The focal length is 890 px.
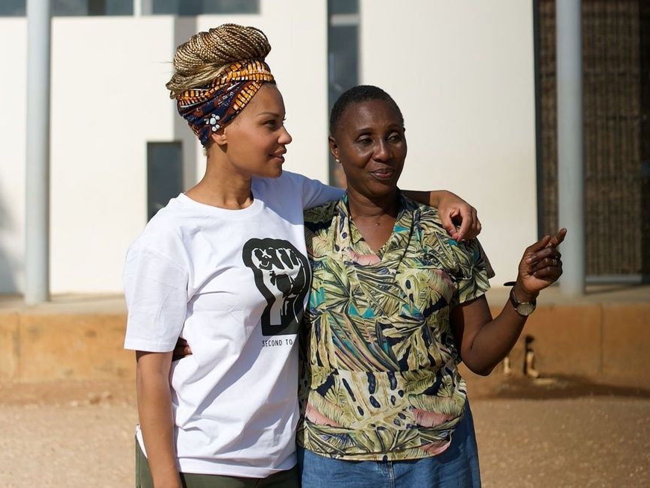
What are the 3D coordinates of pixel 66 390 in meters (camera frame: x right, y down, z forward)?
(-2.21, 1.25, 7.63)

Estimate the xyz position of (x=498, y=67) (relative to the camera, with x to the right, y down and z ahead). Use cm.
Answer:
(196, -200, 1012)

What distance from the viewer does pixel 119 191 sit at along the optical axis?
10487mm

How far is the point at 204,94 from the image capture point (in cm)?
226

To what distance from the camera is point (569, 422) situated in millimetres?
6310

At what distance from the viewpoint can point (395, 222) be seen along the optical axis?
2425 mm

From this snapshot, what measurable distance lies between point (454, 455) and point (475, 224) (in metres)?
0.61

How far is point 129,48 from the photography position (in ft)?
34.0

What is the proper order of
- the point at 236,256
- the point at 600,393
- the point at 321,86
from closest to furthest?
the point at 236,256
the point at 600,393
the point at 321,86

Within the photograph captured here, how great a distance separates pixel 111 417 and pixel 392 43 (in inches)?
217

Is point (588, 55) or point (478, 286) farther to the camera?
point (588, 55)

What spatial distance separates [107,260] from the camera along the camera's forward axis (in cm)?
1053

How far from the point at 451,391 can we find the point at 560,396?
205 inches

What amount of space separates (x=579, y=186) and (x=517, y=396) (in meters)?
2.40

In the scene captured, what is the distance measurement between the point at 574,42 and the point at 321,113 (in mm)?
2978

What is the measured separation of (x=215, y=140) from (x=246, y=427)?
0.74 meters

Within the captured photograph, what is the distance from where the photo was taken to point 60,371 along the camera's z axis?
308 inches

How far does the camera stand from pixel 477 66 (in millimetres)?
10142

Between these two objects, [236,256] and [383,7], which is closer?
[236,256]

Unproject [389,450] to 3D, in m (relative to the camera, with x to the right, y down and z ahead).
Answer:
(0.16, 0.51, 2.22)

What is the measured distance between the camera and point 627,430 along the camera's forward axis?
6078 mm

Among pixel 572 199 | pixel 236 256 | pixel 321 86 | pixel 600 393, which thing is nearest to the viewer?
pixel 236 256

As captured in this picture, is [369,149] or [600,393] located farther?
[600,393]
